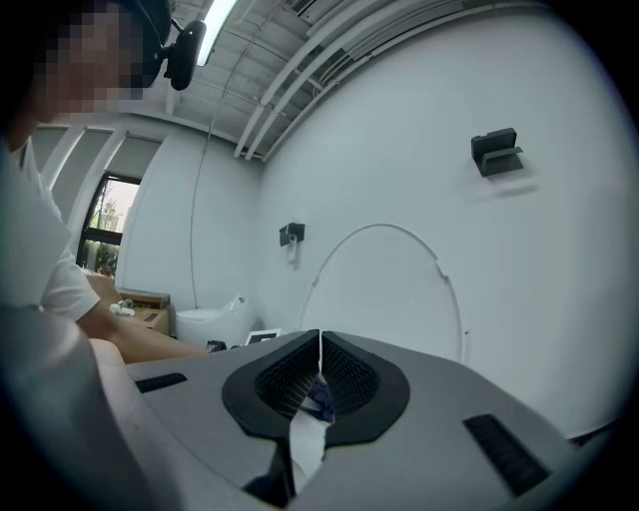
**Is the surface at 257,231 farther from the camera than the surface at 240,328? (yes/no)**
yes

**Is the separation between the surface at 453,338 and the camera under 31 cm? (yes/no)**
yes

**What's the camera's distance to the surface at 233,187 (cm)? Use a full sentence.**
From the look of it, the surface at 233,187 is 172.2 cm from the camera.

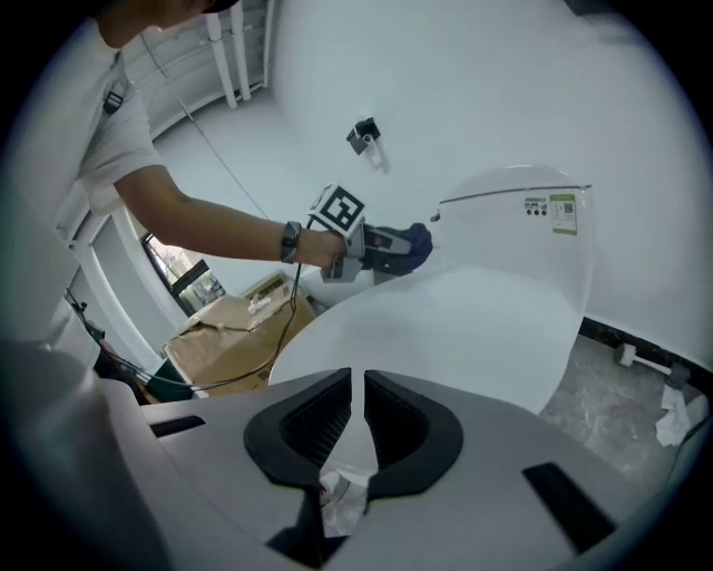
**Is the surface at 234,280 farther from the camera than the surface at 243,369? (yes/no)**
yes

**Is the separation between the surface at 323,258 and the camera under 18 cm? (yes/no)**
no

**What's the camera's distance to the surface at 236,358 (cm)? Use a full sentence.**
From the look of it, the surface at 236,358 is 67.7 cm from the camera.

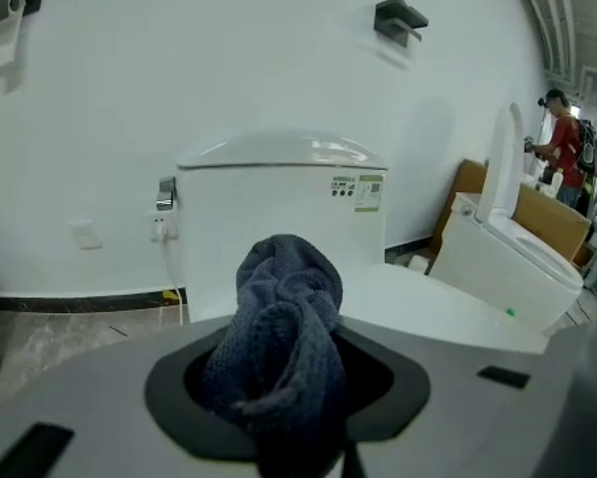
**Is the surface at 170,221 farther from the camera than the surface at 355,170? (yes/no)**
yes

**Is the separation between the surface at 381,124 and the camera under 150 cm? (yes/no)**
yes

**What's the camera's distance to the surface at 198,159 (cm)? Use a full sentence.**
From the look of it, the surface at 198,159 is 21.5 cm from the camera.

